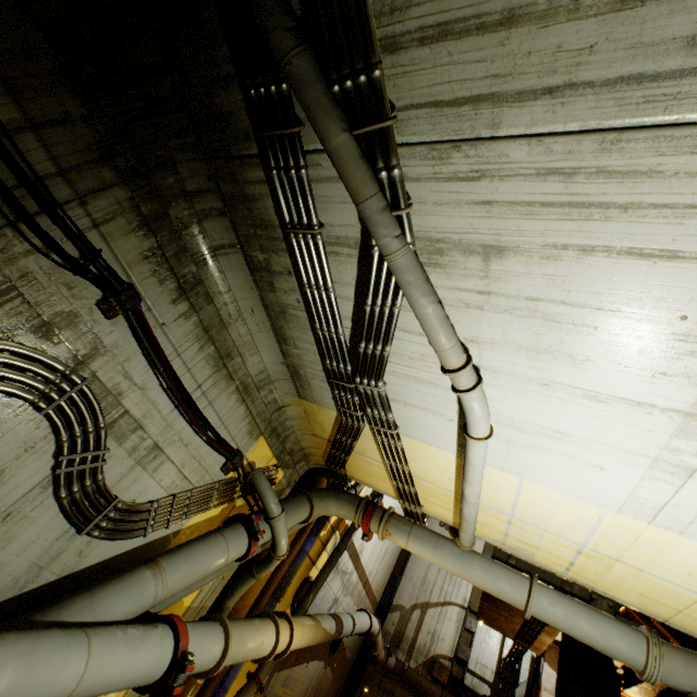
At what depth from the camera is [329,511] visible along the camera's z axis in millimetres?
6855

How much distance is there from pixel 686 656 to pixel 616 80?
690 centimetres

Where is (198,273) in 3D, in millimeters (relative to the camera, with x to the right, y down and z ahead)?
(-1850, -921, 4305)

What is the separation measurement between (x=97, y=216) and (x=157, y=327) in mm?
1246

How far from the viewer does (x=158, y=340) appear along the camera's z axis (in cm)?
404

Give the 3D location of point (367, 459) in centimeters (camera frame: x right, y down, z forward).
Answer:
(34, 195, 616)

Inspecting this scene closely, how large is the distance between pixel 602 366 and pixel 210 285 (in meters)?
4.28

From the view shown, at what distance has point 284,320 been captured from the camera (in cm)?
475

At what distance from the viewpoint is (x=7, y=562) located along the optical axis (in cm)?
325

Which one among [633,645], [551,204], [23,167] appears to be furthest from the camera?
[633,645]

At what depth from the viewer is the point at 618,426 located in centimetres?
315

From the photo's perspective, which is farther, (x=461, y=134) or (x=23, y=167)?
(x=23, y=167)

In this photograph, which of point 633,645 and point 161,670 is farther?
point 633,645

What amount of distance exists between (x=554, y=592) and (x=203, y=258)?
7036 mm

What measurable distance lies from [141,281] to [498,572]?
6658 millimetres

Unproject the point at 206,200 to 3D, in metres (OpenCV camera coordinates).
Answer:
(-1.60, -1.67, 3.93)

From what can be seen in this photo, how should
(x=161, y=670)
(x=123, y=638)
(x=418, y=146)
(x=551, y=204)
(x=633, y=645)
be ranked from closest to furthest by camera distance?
(x=551, y=204) → (x=418, y=146) → (x=123, y=638) → (x=161, y=670) → (x=633, y=645)

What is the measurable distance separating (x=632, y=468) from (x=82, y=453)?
5.42 m

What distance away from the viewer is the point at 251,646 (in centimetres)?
488

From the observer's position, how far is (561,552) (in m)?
4.92

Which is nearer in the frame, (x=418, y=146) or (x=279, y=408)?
(x=418, y=146)

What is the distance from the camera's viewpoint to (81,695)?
286 cm

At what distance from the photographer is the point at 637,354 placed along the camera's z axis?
266cm
